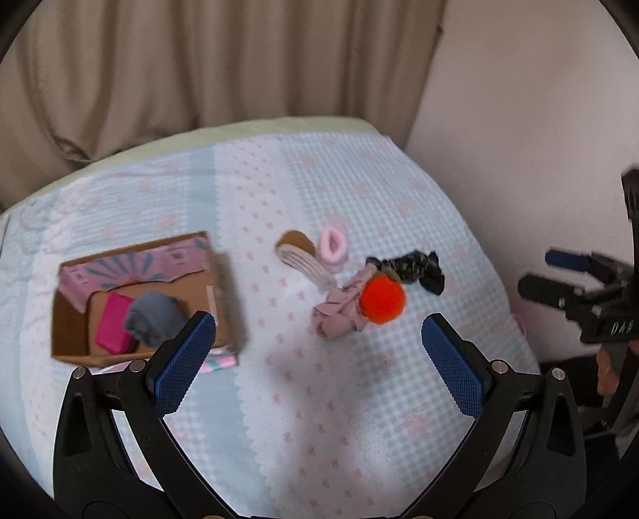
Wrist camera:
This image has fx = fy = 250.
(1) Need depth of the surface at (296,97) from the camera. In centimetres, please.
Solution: Estimated at 74.8 centimetres.
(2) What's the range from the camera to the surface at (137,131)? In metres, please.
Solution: The surface at (137,131) sits about 0.558 metres away.
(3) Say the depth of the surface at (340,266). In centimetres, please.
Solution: Looks like 44.5 centimetres.
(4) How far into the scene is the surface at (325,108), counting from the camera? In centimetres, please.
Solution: Its depth is about 79.8 centimetres.
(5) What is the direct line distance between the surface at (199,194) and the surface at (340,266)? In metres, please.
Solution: Estimated: 0.371 metres.
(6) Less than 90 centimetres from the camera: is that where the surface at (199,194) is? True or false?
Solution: true
